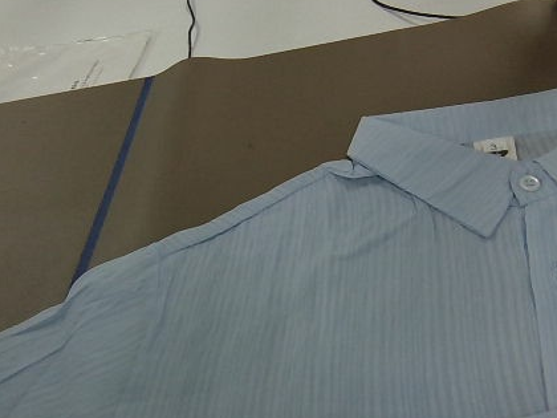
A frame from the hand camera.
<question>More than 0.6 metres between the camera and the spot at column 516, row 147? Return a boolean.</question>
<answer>False</answer>
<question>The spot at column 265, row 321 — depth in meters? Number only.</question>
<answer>0.385</answer>
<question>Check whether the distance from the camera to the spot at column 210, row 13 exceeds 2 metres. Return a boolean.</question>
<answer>False</answer>
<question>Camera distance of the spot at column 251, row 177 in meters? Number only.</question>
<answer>0.470</answer>
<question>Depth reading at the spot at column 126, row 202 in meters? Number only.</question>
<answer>0.492</answer>
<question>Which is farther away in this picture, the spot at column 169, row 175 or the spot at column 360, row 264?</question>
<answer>spot at column 169, row 175</answer>
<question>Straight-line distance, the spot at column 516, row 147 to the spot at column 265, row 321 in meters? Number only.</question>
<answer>0.203</answer>
